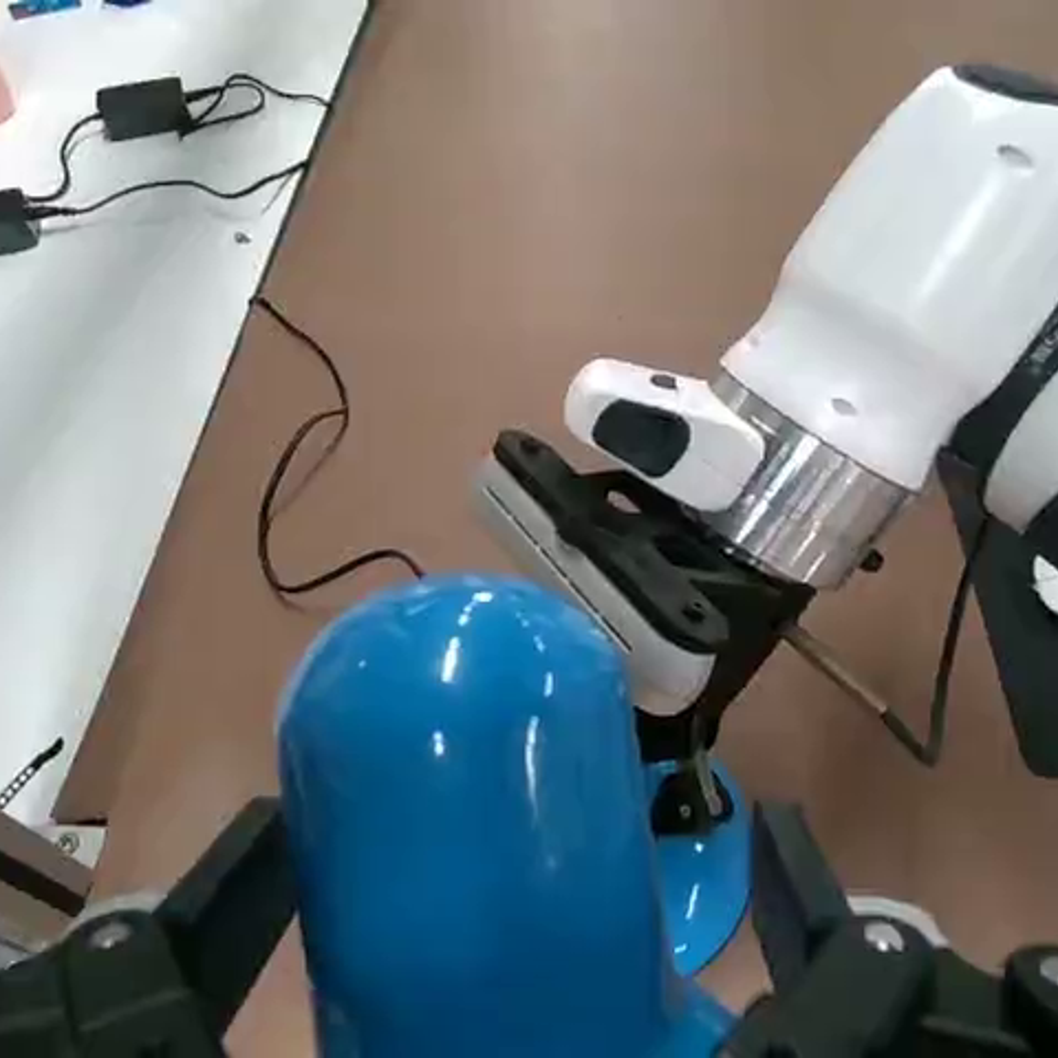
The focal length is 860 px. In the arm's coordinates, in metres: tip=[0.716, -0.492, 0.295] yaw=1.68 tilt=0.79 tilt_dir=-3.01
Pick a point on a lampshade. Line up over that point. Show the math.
Lampshade: at (461, 816)
Going straight down, the gripper lands at: (527, 818)
Error right in the image ≈ -0.006 m
Error up in the image ≈ -0.011 m
Image right, in the arm's axes = (cos(yaw), sin(yaw)) = (cos(1.68), sin(1.68)) = (-0.109, 0.994)
Image up, in the arm's axes = (-sin(yaw), cos(yaw)) = (-0.994, -0.109)
Move = error right * image right + error up * image up = -0.006 * (-0.109, 0.994) + (-0.011) * (-0.994, -0.109) = (0.012, -0.005) m
New position = tip + move = (0.716, -0.492) + (0.012, -0.005) = (0.728, -0.497) m
Distance to move = sqrt(0.012^2 + (-0.005)^2) = 0.013 m
Lined up to begin with (within 0.02 m)? 0.013 < 0.02, so yes
